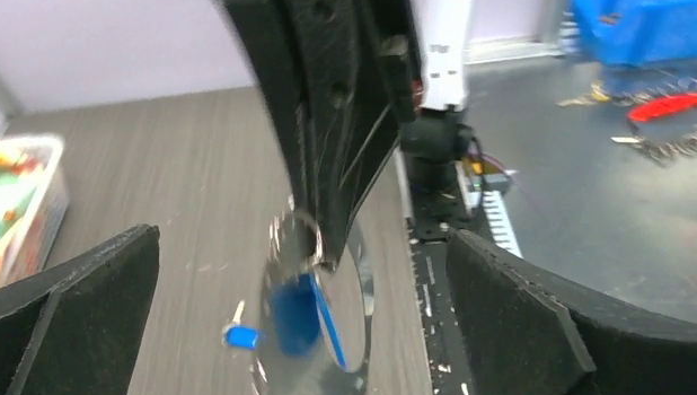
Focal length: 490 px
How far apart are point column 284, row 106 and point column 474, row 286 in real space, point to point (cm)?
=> 11 centimetres.
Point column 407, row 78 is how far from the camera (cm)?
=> 21 centimetres.
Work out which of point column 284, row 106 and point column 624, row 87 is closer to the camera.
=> Point column 284, row 106.
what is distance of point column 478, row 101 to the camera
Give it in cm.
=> 79 centimetres.
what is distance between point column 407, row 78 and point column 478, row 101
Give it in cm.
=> 61 centimetres.
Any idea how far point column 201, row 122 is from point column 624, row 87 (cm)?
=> 68 centimetres.
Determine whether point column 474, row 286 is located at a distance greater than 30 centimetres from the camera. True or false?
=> False.
